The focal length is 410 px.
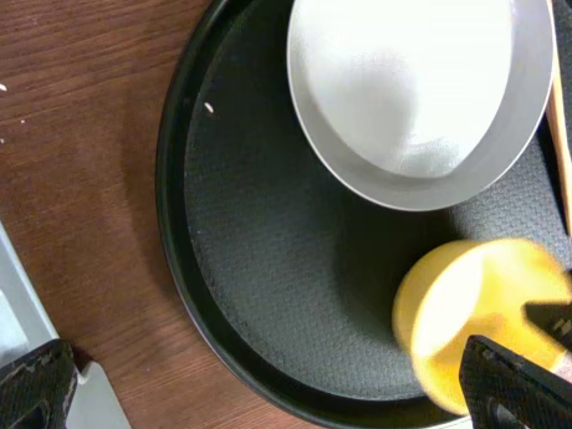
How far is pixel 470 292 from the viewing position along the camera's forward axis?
0.982 ft

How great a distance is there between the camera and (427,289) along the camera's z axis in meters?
0.266

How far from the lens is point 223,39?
24.0cm

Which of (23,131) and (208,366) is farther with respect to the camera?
(208,366)

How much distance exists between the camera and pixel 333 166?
252mm

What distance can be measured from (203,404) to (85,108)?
20.7 centimetres

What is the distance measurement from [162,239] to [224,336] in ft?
0.246

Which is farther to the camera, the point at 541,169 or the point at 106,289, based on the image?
the point at 541,169

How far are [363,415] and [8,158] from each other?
28.7 centimetres

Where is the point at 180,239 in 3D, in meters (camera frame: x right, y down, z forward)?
(-0.064, 0.015, 0.243)

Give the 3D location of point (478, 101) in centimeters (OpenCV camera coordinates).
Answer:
(13.6, -8.0, 29.0)

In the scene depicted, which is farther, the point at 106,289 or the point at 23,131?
the point at 106,289

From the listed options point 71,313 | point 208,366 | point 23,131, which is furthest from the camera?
point 208,366

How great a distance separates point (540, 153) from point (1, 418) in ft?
1.159

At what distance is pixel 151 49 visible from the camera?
23.6 centimetres

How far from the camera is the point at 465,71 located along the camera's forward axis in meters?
0.284

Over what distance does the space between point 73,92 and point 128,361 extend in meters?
0.170

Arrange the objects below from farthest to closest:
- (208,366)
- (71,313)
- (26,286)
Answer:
(208,366) → (71,313) → (26,286)

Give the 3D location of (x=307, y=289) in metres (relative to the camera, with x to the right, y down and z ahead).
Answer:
(0.015, 0.051, 0.280)

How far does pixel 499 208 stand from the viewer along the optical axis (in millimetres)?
310

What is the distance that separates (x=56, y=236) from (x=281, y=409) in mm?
194

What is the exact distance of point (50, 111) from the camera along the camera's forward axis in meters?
0.226

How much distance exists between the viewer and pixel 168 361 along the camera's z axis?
26.4cm
